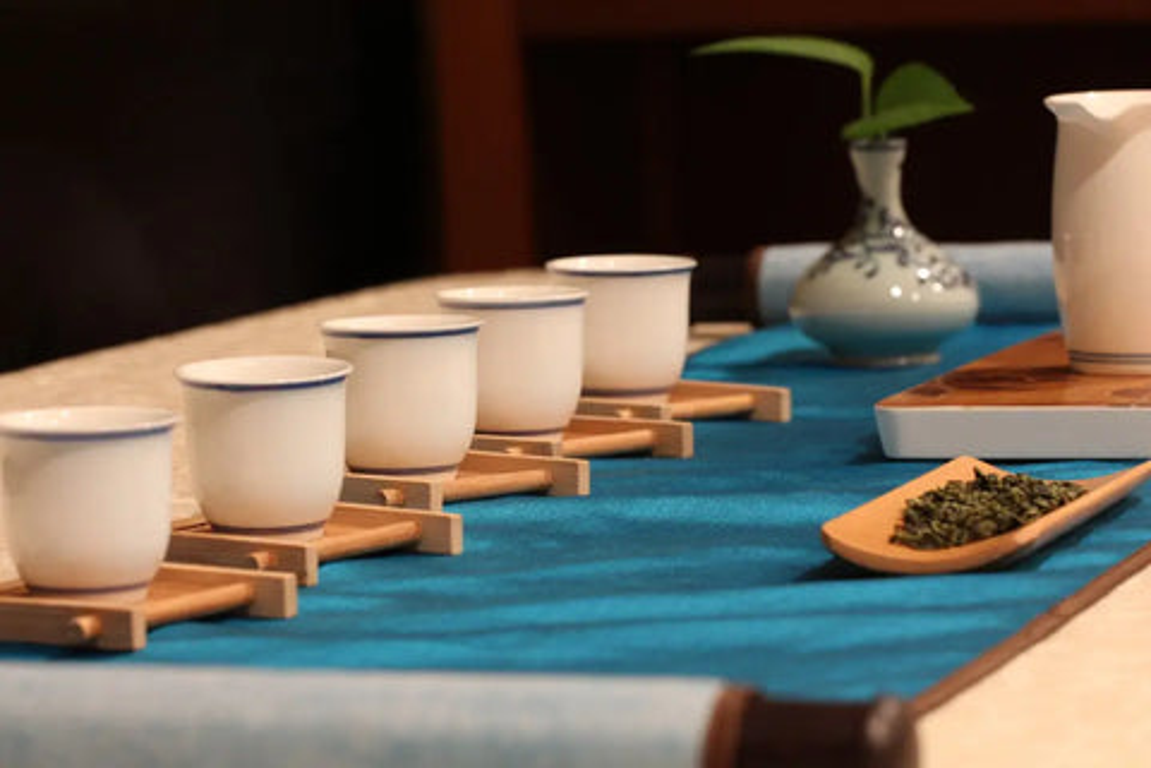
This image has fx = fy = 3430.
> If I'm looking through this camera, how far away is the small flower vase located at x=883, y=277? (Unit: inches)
The range from the camera to the small flower vase located at x=883, y=277 is 50.3 inches.
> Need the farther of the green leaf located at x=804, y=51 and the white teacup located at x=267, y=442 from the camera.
For the green leaf located at x=804, y=51 versus the white teacup located at x=267, y=442, the deeper object is the green leaf.
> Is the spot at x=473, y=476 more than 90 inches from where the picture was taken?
No.
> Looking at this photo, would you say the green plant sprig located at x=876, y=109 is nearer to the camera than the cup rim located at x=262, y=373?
No.
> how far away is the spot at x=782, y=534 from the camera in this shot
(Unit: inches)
In camera coordinates, the spot at x=782, y=534 has a depth of 37.7 inches.
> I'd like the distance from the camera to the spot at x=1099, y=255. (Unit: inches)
The camera sees the spot at x=1099, y=255 at a depth of 44.7 inches.
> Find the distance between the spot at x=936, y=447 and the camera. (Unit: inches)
The image puts the spot at x=936, y=447 at a depth of 42.0 inches.
